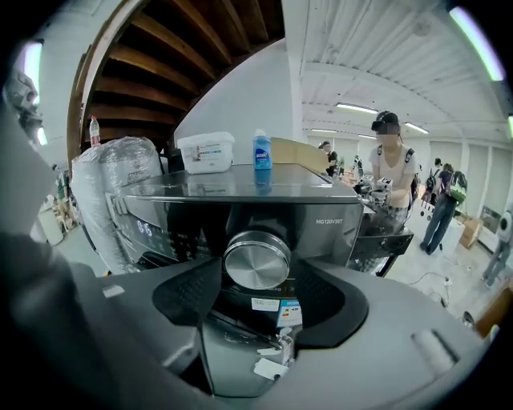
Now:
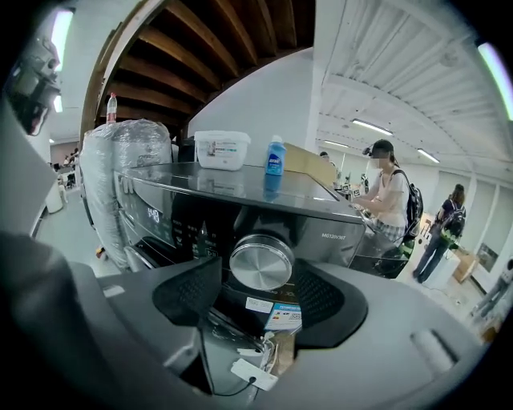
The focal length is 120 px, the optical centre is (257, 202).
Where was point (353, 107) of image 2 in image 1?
[334, 92]
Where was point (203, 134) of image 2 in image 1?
[186, 141]
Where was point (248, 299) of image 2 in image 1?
[253, 299]
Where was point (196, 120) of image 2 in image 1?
[181, 129]
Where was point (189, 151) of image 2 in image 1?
[178, 161]
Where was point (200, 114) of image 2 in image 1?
[184, 123]
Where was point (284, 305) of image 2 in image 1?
[292, 301]
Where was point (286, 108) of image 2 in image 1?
[268, 102]
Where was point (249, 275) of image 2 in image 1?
[245, 274]
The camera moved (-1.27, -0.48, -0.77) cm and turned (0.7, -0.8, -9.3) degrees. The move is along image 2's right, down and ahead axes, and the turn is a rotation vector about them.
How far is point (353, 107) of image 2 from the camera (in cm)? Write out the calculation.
Same point in image 1: (334, 92)
Lens distortion: too large to triangulate
Depth by eye ≈ 201.0 cm
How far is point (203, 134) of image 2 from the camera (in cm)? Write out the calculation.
Same point in image 1: (186, 141)
Lens distortion: too large to triangulate
Depth by eye ≈ 30.3 cm
